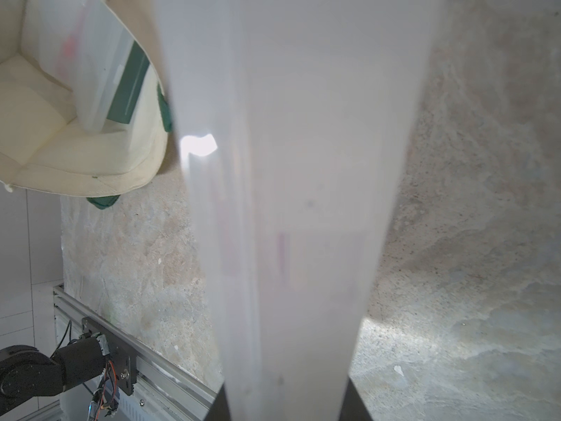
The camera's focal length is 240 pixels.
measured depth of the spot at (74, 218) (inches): 20.8
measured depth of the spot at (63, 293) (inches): 23.0
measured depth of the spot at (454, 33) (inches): 5.5
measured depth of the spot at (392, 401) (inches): 6.3
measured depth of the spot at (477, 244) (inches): 5.2
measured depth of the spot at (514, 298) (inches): 4.9
